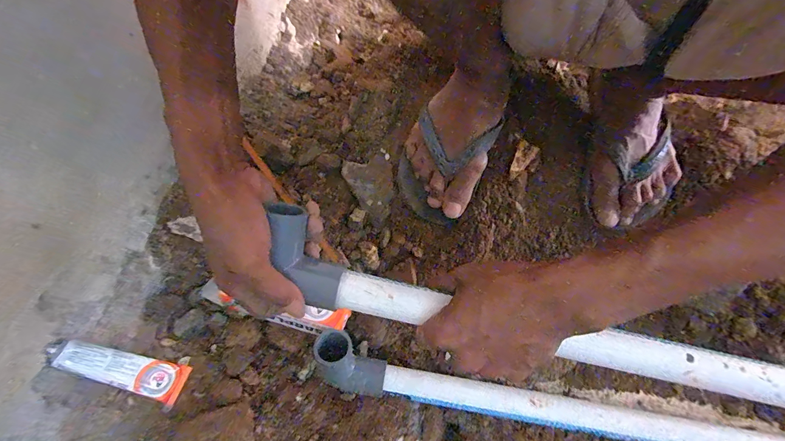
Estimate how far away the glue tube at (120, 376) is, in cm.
36.0
